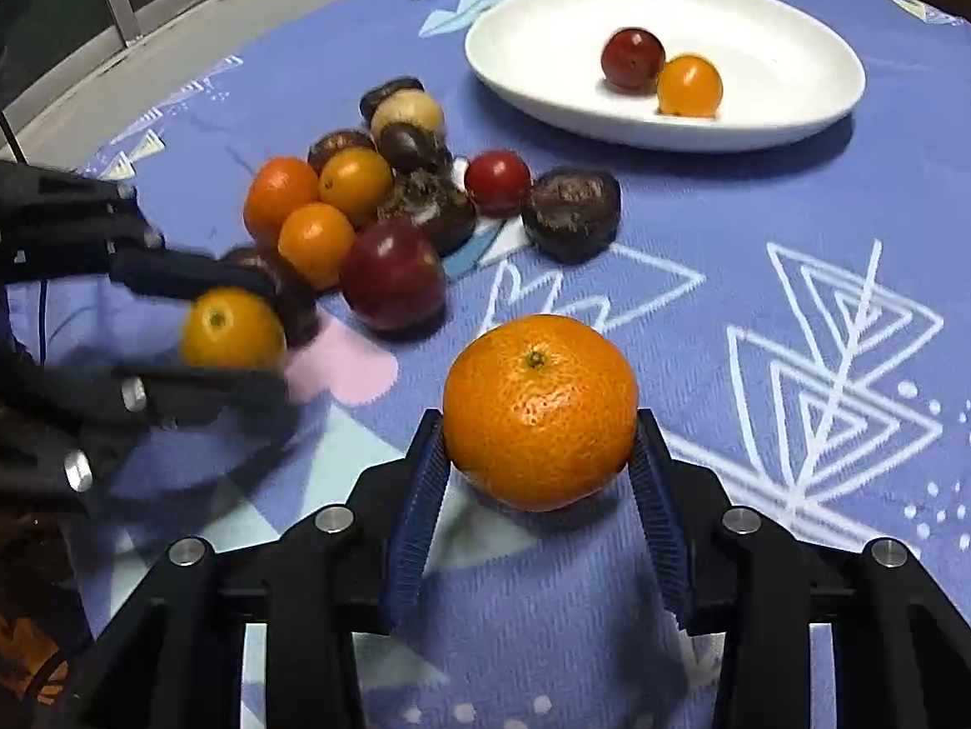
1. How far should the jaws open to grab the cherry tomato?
To grasp the cherry tomato, the gripper must open about 1.2 inches.
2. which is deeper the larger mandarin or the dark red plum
Comparing the larger mandarin with the dark red plum, the object at greater depth is the dark red plum.
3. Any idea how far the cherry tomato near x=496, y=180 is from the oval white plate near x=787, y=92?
As the crow flies, the cherry tomato to the oval white plate is 7.8 inches.
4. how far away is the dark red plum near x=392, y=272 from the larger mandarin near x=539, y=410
distance from the larger mandarin to the dark red plum is roughly 3.7 inches
